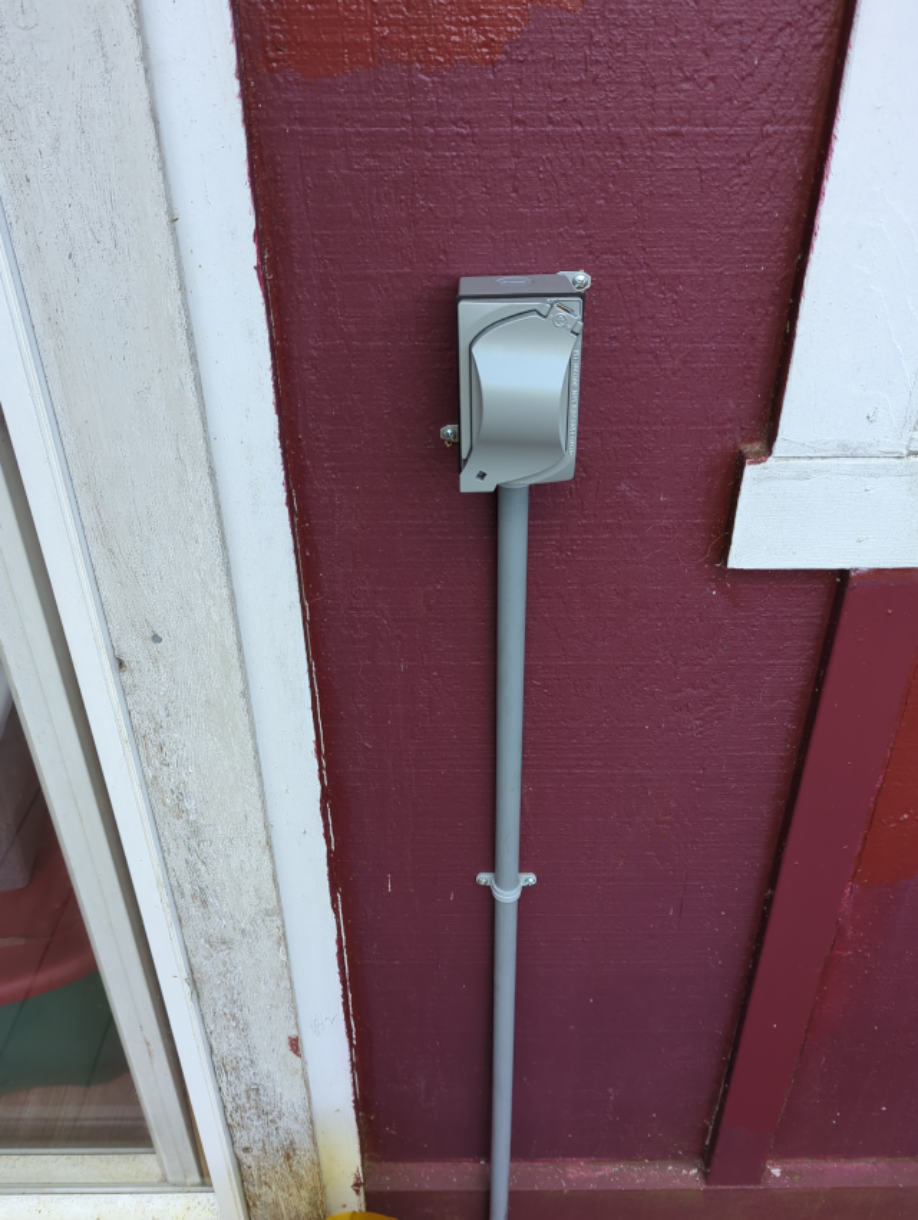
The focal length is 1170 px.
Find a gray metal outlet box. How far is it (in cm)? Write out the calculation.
Position in the image: (518, 378)
Endpoints: (509, 484), (527, 277)
Size in pixels = √((527 - 509)² + (484 - 277)²) = 208 px
True size ≈ 12.0 cm
Depth = focal length × true size / size in pixels = 1170 × 12.0 / 208 = 67.5 cm
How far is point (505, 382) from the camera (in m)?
0.677
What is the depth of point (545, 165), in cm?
69.9
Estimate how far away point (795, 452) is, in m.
0.765
